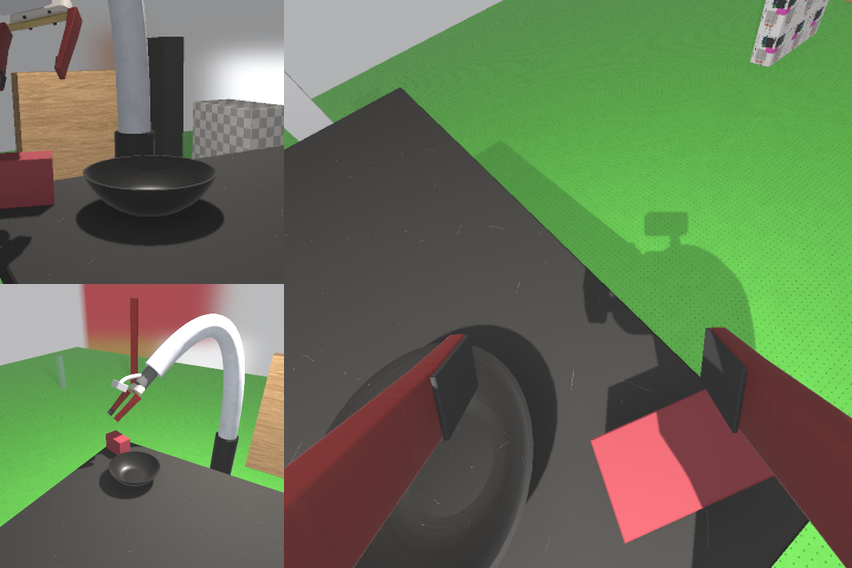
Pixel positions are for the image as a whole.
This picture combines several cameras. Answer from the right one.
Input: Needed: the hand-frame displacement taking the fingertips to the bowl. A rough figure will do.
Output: 96 millimetres to the left / 155 millimetres down / 87 millimetres forward
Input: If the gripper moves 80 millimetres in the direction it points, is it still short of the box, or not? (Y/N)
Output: N
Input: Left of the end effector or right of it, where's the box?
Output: Right
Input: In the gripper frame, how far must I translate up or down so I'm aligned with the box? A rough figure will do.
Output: 86 millimetres down
